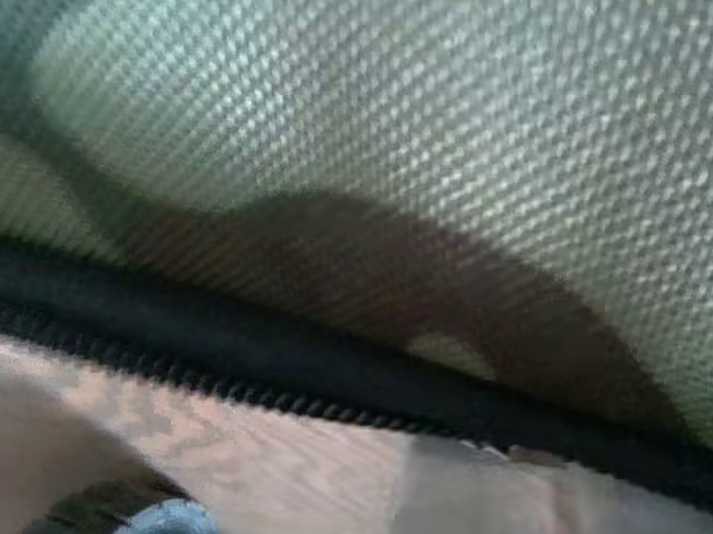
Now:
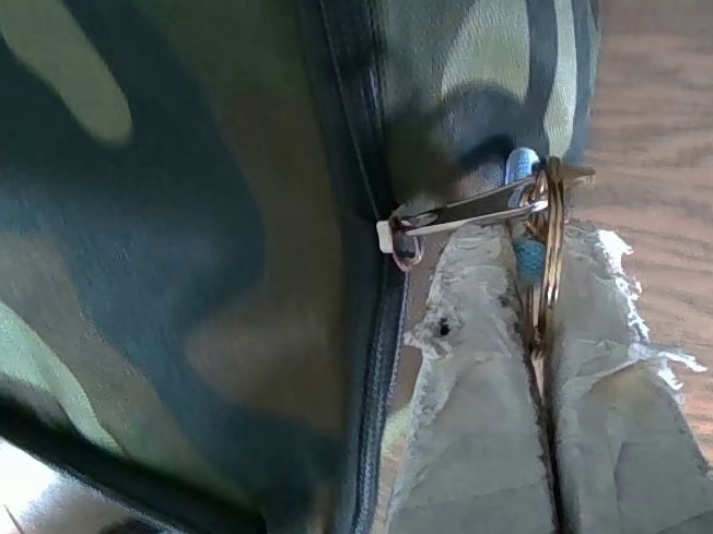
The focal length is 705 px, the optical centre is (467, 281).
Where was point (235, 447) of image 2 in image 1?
out of view
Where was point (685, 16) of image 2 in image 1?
out of view
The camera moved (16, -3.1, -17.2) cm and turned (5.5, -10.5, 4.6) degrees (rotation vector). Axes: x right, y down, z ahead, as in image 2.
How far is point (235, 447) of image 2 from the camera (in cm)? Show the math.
Same point in image 1: out of view, so can't triangulate
Depth by eye ≈ 19.2 cm
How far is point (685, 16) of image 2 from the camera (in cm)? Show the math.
Same point in image 1: out of view, so can't triangulate
Depth by eye ≈ 24.1 cm
